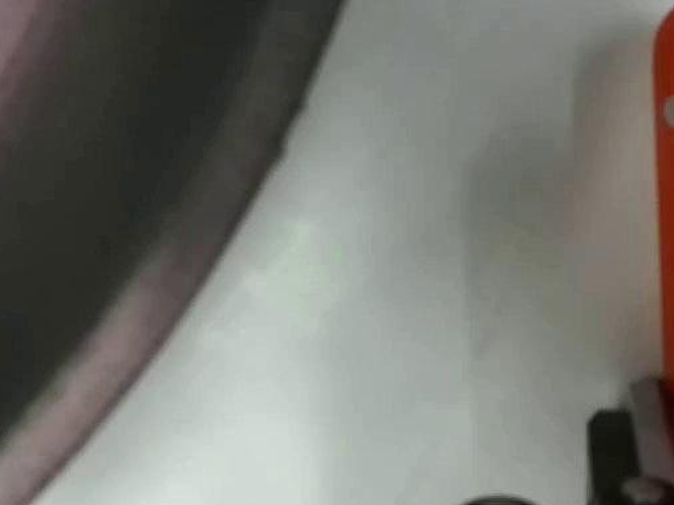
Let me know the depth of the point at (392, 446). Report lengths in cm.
I'd say 16.3 cm.
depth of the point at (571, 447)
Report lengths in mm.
Close to 161 mm.
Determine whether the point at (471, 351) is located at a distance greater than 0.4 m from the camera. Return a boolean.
false
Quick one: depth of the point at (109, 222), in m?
Somewhere near 0.128 m.
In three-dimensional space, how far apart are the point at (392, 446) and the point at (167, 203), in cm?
About 6.7 cm apart.
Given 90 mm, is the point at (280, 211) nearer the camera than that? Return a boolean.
false
